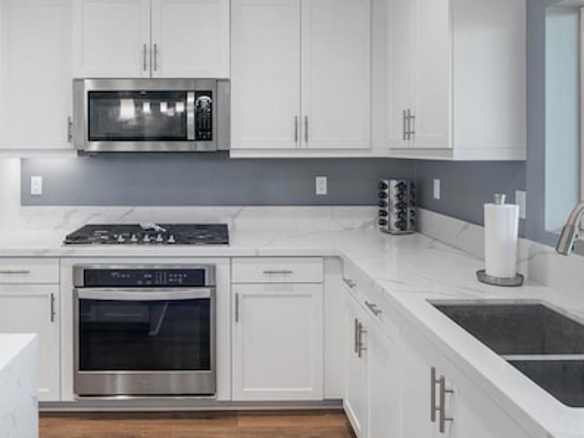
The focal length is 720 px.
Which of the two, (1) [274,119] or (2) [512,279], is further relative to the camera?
(1) [274,119]

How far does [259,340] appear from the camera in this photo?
11.9ft

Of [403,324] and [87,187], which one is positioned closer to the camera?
[403,324]

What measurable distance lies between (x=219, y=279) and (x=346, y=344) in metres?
0.70

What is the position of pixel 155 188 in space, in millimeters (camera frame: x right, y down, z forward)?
(-805, -178, 4180)

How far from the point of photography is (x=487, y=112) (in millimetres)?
2840

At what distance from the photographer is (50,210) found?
4.11 metres

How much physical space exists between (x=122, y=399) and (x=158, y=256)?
74 cm

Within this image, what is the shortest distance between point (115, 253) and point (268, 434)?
1147mm

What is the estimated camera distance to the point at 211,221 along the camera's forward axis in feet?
13.8

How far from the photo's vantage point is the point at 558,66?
2.70 metres

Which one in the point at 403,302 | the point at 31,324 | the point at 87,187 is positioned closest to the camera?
the point at 403,302

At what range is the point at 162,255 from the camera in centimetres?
351

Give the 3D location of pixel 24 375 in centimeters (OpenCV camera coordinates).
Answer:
(-63, 37, 165)

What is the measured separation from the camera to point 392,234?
13.3 feet

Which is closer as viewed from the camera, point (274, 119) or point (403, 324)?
point (403, 324)

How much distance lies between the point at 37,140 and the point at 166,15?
965mm

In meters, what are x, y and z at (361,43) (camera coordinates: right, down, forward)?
(0.37, -0.95, 3.95)

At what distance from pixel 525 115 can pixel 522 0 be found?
0.44 meters

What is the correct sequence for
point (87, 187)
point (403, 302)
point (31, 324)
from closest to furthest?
point (403, 302) < point (31, 324) < point (87, 187)

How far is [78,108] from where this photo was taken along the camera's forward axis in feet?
12.2

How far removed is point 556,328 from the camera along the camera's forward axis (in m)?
2.20

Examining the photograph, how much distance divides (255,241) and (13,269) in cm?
123
